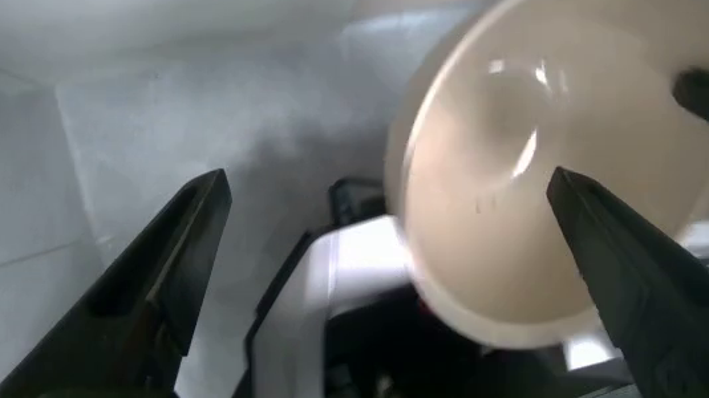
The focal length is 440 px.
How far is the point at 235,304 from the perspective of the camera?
2.463 ft

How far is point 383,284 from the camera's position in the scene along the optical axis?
539mm

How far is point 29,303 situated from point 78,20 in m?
0.349

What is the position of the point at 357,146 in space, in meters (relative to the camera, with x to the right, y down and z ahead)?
(0.006, -0.092, 0.764)

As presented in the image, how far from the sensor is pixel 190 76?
27.84 inches

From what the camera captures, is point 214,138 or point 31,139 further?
point 214,138

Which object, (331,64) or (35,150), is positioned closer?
(35,150)

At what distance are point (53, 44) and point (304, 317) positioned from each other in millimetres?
393

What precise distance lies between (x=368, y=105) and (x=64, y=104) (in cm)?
48.5

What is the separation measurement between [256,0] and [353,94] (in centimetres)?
34.8

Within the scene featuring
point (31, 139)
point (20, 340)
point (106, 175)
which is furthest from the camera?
point (106, 175)

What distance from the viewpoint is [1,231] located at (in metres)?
0.494

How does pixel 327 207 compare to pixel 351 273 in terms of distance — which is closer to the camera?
pixel 351 273

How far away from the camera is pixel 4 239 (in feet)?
1.630

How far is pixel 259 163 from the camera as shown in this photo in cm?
73.8

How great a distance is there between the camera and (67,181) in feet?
2.153

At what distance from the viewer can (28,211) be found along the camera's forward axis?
549 mm

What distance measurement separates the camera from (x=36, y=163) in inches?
22.98

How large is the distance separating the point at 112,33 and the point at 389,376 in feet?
1.649

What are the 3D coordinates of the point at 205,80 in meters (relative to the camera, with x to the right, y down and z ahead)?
(-0.244, -0.194, 0.711)

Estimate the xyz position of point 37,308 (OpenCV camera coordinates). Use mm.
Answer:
(-390, 135, 530)

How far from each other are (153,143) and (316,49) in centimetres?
31.1

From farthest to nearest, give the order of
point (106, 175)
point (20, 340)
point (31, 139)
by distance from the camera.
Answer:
point (106, 175) > point (31, 139) > point (20, 340)
